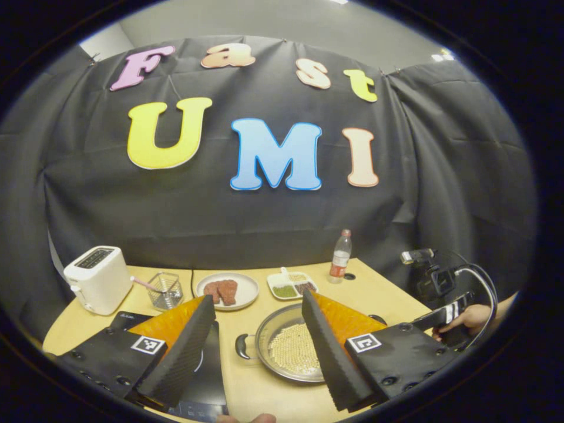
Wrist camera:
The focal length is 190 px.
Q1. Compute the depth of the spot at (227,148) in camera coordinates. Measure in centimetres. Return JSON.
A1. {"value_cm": 61.6}

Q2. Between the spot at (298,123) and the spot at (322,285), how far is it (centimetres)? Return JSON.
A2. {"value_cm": 71.6}

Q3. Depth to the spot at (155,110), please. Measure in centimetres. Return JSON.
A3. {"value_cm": 50.1}

